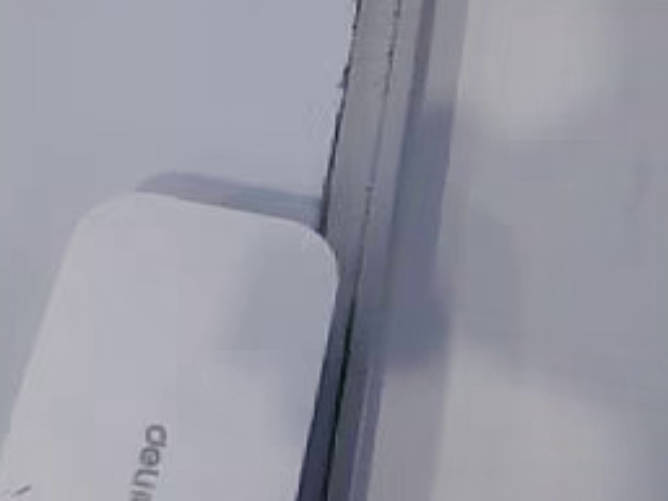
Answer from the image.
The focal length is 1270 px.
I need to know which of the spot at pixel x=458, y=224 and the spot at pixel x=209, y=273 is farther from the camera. The spot at pixel x=458, y=224.
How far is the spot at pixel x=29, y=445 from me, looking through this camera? 10.4in, roughly.
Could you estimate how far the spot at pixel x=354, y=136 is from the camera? Close to 13.2in.
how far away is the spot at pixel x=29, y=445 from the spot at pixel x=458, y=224 I get 4.9in.
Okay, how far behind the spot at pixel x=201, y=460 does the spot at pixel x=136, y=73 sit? Something like 3.1in.
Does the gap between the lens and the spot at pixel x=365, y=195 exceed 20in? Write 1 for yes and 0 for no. 0
